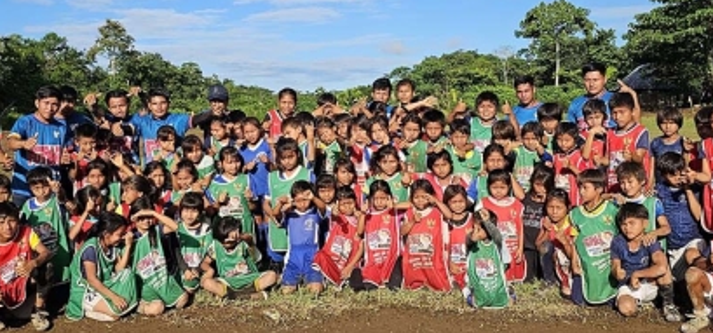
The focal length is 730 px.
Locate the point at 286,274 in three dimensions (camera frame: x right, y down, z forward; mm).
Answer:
(-625, 964, 6538)

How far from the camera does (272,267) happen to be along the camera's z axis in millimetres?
7025

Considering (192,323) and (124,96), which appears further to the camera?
(124,96)

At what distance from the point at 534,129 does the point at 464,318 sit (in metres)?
2.00

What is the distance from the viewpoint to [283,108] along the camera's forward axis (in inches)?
327

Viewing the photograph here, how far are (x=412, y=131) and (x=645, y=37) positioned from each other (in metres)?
33.5

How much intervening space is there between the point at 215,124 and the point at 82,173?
1.52 m

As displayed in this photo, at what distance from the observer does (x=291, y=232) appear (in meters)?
6.61

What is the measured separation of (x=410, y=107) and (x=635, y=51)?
3565 cm

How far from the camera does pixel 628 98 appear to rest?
6.41 m

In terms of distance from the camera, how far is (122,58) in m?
42.1

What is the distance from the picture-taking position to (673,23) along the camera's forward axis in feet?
118

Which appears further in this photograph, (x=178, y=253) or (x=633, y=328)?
(x=178, y=253)

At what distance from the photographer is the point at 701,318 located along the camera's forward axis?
17.4 ft

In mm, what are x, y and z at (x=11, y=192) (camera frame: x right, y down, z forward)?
(-2969, 223, 6220)

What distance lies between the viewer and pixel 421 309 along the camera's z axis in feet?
19.4

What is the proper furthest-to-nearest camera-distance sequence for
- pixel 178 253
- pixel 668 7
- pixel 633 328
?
pixel 668 7
pixel 178 253
pixel 633 328

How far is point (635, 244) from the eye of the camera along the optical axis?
18.9 ft

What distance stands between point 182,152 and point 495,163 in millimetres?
3024

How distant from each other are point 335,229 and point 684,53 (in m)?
36.4

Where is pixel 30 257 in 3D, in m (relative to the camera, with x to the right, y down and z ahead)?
(-2.55, 0.71, 5.68)

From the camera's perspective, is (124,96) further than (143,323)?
Yes

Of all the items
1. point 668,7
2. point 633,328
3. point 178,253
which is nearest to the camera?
point 633,328
